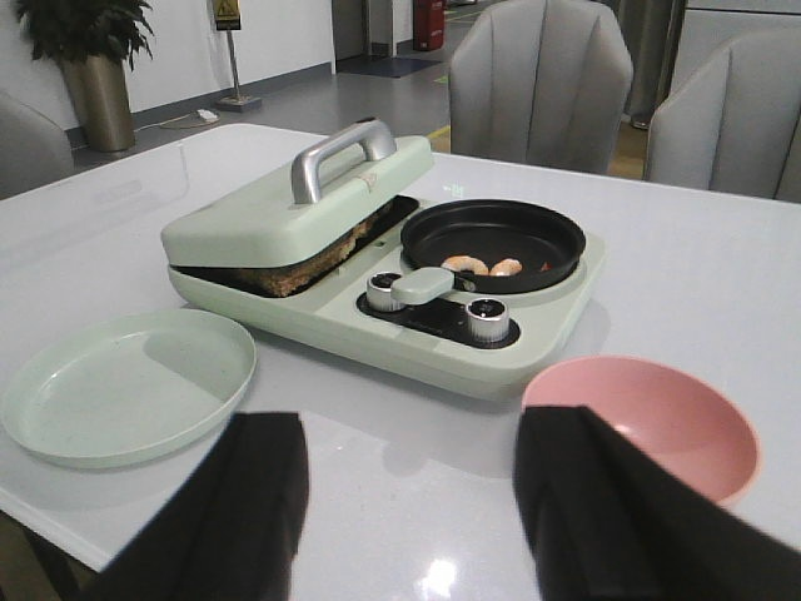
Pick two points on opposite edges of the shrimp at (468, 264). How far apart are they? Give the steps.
True size ≈ 3.7 cm
Edge pixels: (444, 260), (486, 267)
Apparent size = √((486 - 444)² + (267 - 260)²) = 43 px
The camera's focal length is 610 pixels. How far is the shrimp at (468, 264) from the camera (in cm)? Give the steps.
Distance = focal length · true size / apparent size = 610 · 3.7 / 43 = 52.5 cm
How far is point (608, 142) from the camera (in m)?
1.640
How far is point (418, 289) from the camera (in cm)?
43.0
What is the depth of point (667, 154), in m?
1.189
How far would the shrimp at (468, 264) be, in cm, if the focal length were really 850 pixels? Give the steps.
Distance = focal length · true size / apparent size = 850 · 3.7 / 43 = 73.1 cm
